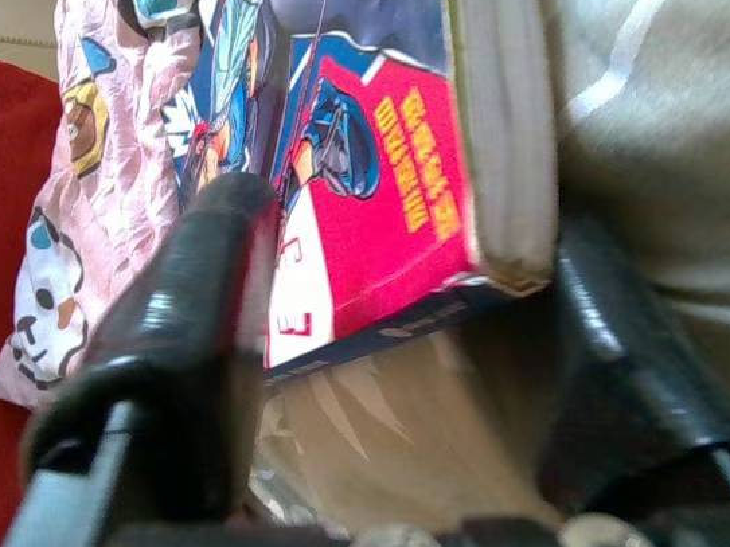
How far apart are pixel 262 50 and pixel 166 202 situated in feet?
0.672

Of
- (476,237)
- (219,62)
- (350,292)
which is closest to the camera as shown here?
(476,237)

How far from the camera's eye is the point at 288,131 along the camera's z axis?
13.7 centimetres

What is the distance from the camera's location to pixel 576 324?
0.202 ft

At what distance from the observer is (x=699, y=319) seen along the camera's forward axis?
2.81 inches

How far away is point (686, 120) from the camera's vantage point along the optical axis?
0.202 ft

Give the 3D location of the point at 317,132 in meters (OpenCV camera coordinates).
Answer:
(-0.011, -0.031, 0.118)

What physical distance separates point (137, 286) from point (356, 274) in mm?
41

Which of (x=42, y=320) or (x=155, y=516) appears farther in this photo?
(x=42, y=320)

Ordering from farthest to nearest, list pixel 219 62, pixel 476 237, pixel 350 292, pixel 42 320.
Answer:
pixel 42 320
pixel 219 62
pixel 350 292
pixel 476 237

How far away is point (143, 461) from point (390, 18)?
7.5cm

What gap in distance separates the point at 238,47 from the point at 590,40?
0.453 feet

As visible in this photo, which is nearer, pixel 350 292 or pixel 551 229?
pixel 551 229

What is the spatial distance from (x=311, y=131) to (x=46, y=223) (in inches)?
21.37

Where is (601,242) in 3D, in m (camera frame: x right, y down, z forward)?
(0.029, -0.004, 0.066)

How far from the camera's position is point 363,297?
9.2 cm

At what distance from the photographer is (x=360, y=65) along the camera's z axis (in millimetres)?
98

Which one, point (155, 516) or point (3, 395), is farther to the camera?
point (3, 395)

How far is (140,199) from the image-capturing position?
14.84 inches

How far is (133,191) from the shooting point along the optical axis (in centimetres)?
38.9

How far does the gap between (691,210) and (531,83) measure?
2.5cm

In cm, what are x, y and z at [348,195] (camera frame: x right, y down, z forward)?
(-0.3, -1.5, 10.1)

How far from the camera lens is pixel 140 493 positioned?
0.203ft
